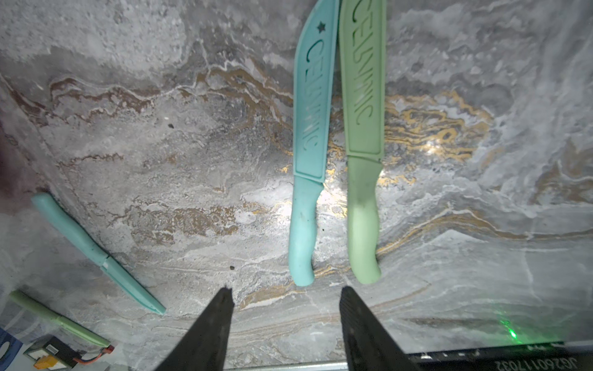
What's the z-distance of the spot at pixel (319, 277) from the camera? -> 16.6 centimetres
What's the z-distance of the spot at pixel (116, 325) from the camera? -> 29.9 centimetres
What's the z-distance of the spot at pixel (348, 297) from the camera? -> 8.8 centimetres
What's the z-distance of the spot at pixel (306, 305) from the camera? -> 18.5 centimetres
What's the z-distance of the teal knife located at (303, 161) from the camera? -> 12.3 centimetres
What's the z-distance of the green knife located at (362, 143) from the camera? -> 11.0 centimetres
